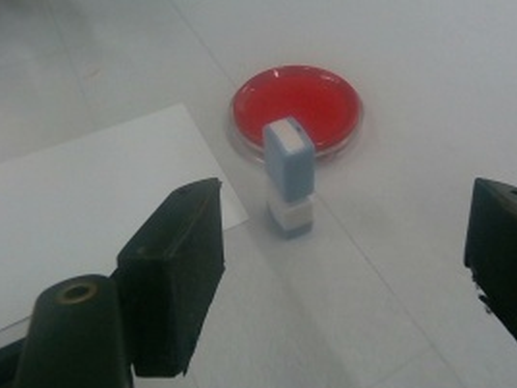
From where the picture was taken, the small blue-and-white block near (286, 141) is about 17 cm away.
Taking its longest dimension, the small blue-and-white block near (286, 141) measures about 4 cm.
